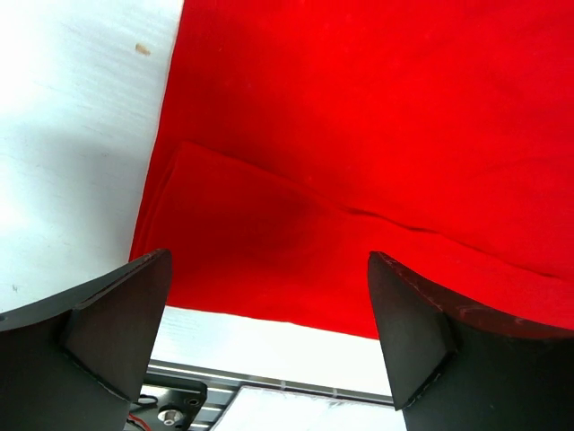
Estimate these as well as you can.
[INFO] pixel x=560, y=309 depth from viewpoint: 11.5 in
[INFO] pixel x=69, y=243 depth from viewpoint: 7.9 in
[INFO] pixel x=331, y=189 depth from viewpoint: 7.9 in
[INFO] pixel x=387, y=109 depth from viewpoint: 7.1 in
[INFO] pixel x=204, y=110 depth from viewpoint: 6.6 in
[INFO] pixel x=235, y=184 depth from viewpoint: 7.5 in
